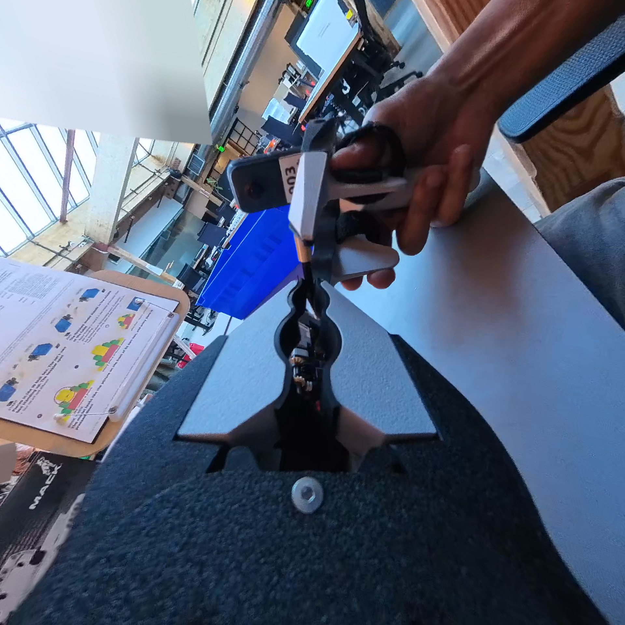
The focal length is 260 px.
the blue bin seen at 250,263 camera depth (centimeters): 47
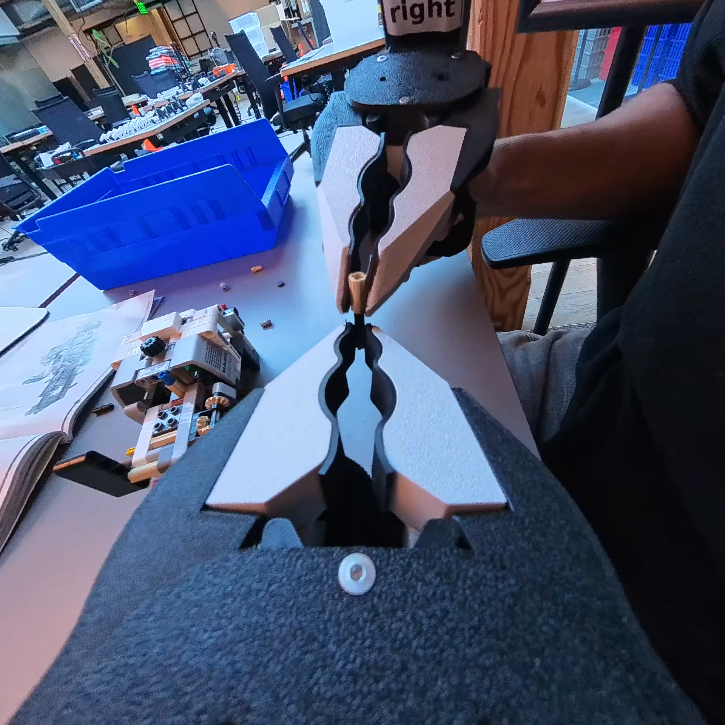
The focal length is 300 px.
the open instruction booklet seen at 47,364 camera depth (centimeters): 33
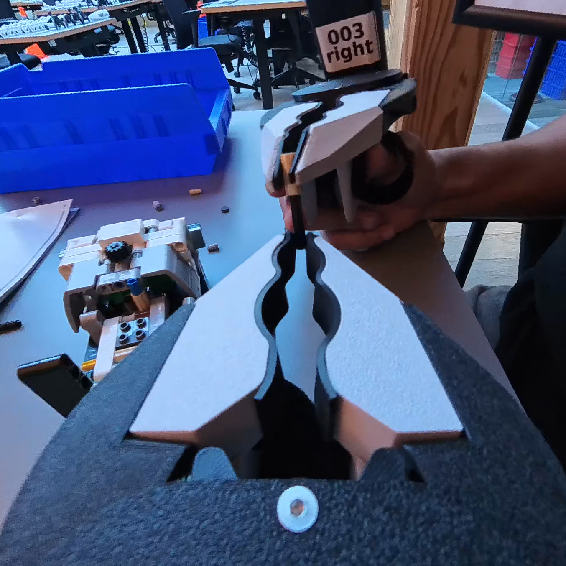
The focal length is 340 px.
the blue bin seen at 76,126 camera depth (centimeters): 36
